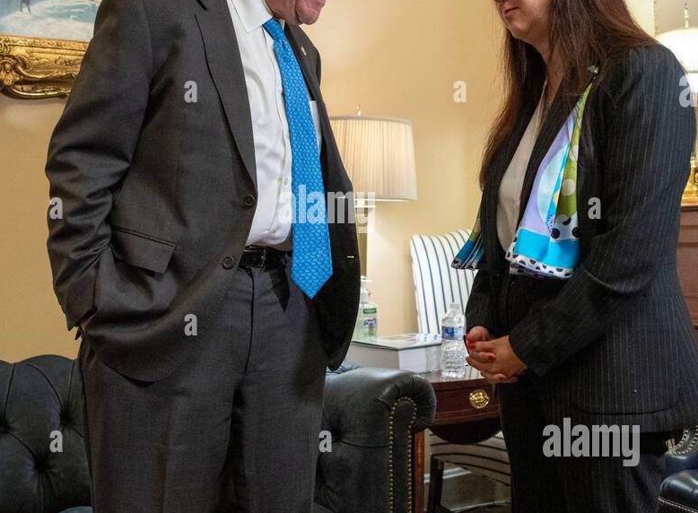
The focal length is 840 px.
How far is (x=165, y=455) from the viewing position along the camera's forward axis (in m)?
1.32

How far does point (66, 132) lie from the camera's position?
1340mm

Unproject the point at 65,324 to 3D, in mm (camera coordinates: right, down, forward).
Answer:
(-952, 227, 2803)

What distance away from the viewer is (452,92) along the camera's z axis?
3963 mm

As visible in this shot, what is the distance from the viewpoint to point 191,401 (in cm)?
133

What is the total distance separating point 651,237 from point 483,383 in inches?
61.1

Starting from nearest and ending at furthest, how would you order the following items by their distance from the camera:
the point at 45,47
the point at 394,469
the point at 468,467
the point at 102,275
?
1. the point at 102,275
2. the point at 394,469
3. the point at 45,47
4. the point at 468,467

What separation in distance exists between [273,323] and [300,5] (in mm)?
605

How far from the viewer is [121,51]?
136 centimetres

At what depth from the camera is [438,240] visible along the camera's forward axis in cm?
375

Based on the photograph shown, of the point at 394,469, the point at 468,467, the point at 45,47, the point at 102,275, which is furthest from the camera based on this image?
the point at 468,467

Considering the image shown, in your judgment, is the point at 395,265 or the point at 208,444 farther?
the point at 395,265

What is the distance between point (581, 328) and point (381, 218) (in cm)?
239

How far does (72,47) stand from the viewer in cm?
279

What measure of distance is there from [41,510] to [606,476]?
5.22 ft

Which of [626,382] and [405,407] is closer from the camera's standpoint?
[626,382]

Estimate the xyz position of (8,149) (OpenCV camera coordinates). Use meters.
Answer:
(-1.10, -0.35, 2.70)

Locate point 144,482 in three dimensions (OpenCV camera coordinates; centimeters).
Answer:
(-32, 36, 133)

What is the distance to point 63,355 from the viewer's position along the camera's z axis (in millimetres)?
2786

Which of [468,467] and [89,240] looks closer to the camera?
[89,240]

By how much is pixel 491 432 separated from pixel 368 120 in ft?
4.06

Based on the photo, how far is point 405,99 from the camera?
12.4 ft

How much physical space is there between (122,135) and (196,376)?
41cm
